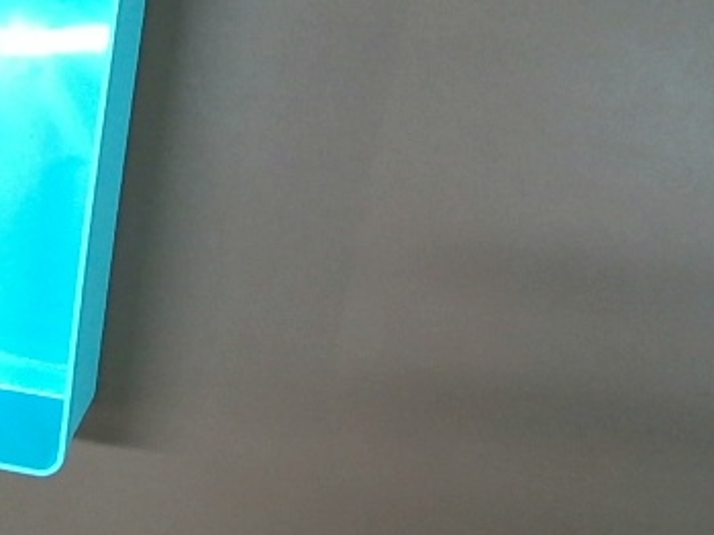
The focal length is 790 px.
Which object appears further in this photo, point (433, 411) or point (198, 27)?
point (433, 411)

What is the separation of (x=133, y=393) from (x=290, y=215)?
0.555 feet

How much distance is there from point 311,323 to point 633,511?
0.28m

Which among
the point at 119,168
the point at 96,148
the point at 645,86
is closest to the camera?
the point at 96,148

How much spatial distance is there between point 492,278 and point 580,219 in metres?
0.07

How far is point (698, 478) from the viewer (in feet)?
1.91

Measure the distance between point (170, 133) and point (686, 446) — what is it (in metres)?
0.42

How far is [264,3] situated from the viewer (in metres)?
0.51

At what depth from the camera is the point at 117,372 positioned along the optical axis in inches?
21.51

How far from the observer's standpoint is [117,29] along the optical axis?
422 mm

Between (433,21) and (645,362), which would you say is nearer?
(433,21)

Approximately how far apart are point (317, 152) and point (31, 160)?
0.627ft

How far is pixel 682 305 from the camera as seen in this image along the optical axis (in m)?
0.56

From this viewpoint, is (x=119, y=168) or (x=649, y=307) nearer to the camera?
(x=119, y=168)

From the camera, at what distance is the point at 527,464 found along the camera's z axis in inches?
22.60

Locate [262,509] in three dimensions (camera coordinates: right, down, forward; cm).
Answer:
(-7.0, 17.8, 56.9)

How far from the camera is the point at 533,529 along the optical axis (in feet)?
1.91

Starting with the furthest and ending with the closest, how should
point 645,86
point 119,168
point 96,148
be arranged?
point 645,86
point 119,168
point 96,148

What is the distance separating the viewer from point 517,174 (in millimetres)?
539

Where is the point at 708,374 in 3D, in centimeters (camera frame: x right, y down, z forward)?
(24.7, 7.6, 57.0)

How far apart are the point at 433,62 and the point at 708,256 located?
0.23 m

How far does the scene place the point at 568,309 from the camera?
55.6 centimetres

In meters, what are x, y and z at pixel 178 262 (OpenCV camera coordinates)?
(-0.123, -0.003, 0.536)
